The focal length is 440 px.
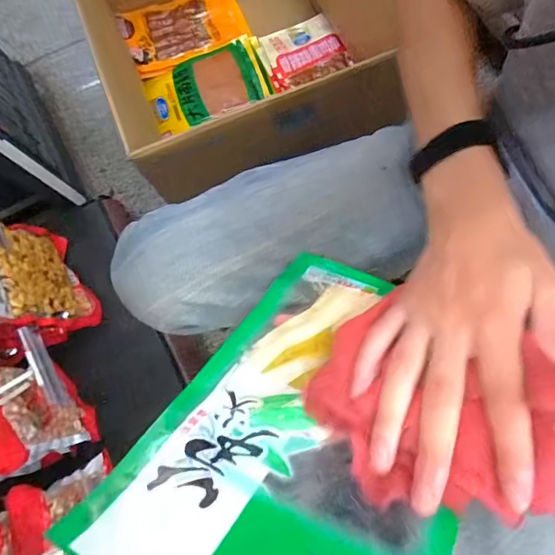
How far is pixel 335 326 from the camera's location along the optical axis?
0.320 meters

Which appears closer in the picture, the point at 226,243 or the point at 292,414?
the point at 292,414

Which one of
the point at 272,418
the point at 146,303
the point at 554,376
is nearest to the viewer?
the point at 554,376

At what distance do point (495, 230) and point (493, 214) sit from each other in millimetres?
13

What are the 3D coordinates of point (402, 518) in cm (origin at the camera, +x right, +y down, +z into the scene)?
(5.9, 11.3, 21.5)

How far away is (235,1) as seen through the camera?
0.899 meters

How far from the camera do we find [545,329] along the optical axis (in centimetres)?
23.5

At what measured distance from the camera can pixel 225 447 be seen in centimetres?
26.1

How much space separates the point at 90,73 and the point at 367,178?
32.86 inches

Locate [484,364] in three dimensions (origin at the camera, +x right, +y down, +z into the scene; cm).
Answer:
(11.1, 4.6, 23.4)

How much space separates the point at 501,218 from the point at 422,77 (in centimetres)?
14.3

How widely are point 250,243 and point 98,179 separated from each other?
0.627 metres

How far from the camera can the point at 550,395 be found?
0.688 feet

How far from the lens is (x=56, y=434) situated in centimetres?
53.3

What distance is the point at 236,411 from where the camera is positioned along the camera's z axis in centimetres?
27.7

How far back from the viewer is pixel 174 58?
0.892 m

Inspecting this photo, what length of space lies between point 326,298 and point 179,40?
2.573 ft

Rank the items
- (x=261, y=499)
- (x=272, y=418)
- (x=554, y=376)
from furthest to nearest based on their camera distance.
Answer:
(x=272, y=418)
(x=261, y=499)
(x=554, y=376)

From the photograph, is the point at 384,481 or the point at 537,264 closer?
the point at 384,481

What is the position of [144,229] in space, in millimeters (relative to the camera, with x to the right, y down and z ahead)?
(-120, -44, 406)

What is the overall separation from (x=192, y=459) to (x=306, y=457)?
6.1 centimetres

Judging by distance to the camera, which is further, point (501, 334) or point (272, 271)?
point (272, 271)

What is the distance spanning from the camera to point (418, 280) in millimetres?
289
